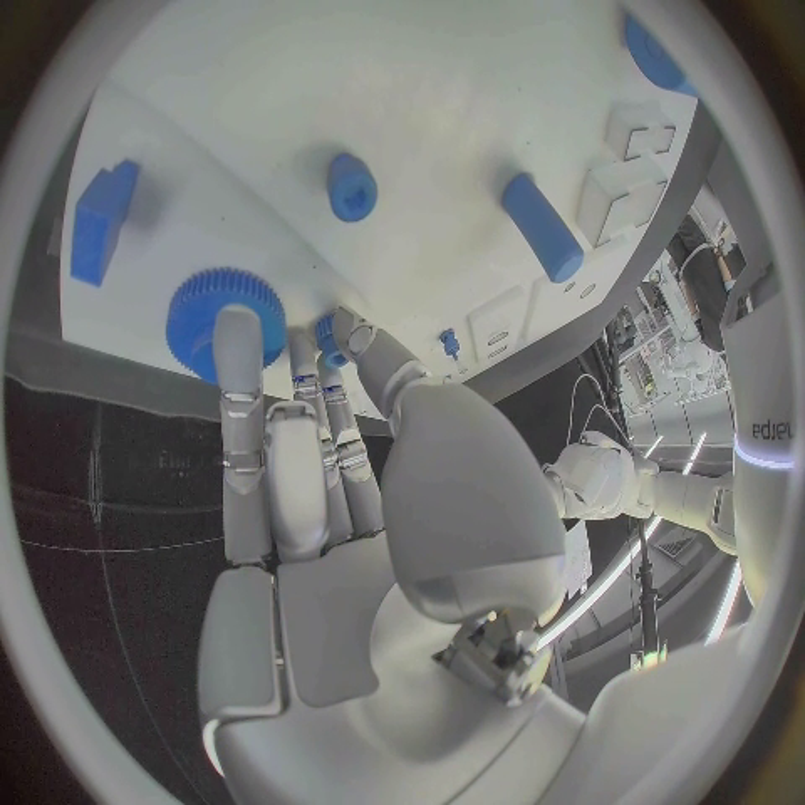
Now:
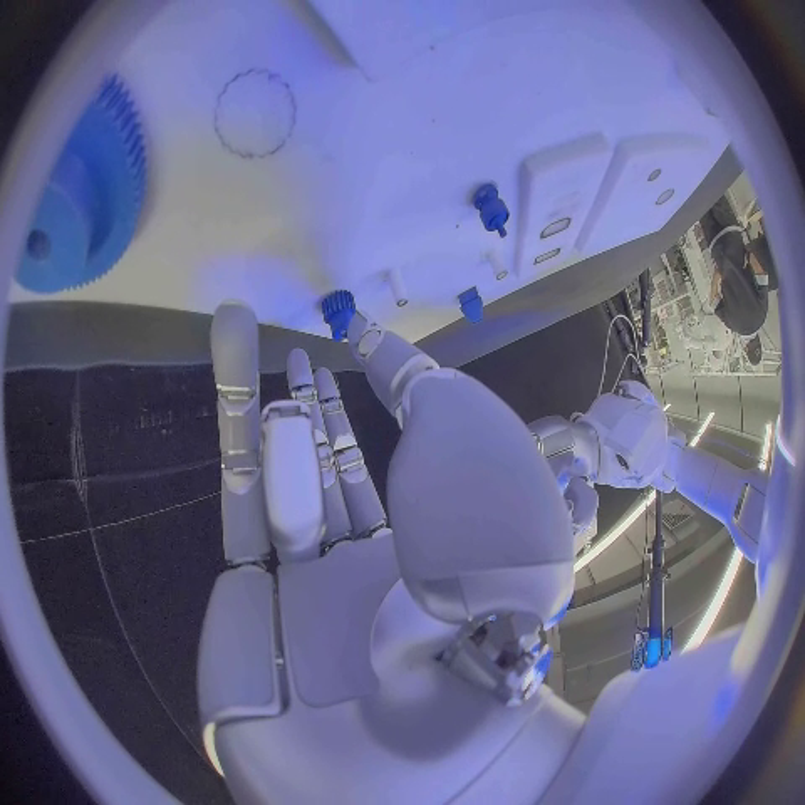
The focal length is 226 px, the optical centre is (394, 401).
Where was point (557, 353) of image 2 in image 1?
[535, 410]
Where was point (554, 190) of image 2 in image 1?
[490, 323]
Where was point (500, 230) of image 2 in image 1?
[454, 356]
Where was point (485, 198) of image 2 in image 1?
[446, 337]
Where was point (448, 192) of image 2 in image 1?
[425, 338]
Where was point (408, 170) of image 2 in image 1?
[403, 334]
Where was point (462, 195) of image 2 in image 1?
[433, 337]
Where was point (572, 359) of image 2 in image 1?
[549, 414]
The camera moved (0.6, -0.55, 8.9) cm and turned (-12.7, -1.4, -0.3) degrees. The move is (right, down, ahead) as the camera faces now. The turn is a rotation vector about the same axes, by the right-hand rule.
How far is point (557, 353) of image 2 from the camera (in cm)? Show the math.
Match in image 1: (535, 410)
Lens distortion: too large to triangulate
Depth ≈ 58.4 cm
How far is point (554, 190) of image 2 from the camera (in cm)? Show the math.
Match in image 1: (490, 323)
Lens distortion: too large to triangulate
Depth ≈ 8.3 cm
